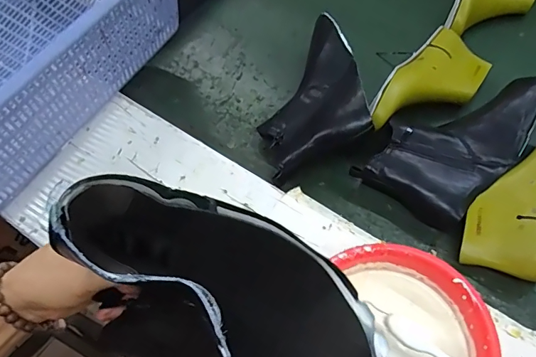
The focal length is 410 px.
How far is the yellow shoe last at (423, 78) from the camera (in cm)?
60.2
